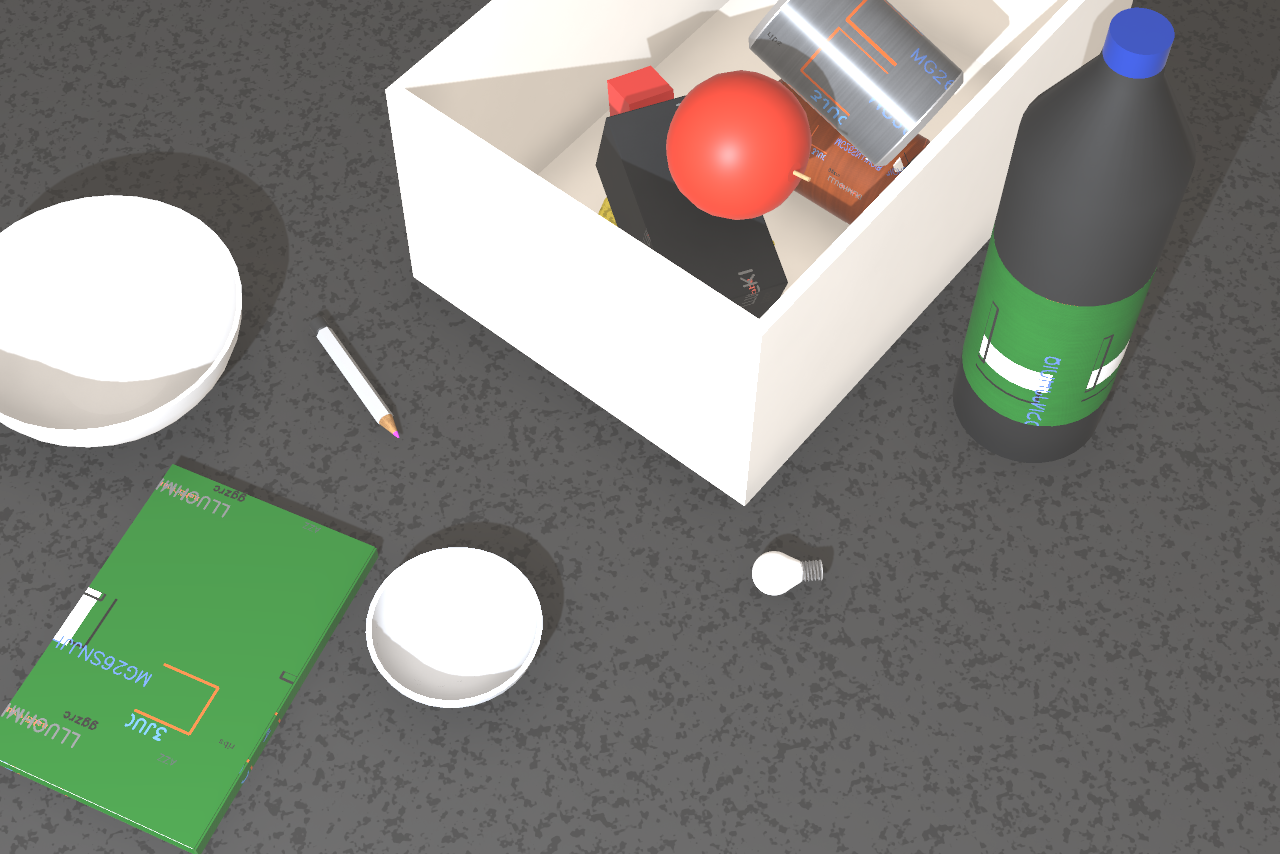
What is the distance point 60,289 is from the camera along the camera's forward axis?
1.187 meters

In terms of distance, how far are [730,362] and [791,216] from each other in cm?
24.2

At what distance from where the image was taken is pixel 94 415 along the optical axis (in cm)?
115.5

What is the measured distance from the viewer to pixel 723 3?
1338 mm

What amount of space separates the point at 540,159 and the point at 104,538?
0.363m

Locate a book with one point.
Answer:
(182,658)

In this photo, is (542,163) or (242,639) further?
(542,163)

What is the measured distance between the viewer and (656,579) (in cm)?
110.3

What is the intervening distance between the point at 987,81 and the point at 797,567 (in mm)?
404

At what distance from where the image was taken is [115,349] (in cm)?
118.1

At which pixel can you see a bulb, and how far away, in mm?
(783, 572), 1080 mm

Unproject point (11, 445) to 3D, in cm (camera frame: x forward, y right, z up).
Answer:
(114.8, -36.9, -1.1)

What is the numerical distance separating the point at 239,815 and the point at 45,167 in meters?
0.473

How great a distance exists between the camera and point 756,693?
1065 mm

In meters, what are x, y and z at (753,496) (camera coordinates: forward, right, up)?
(1.132, 0.066, -0.040)

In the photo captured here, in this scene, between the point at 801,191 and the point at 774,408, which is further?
the point at 801,191

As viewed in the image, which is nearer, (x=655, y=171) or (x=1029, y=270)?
(x=1029, y=270)

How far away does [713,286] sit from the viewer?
3.601ft

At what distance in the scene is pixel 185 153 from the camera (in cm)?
127.0
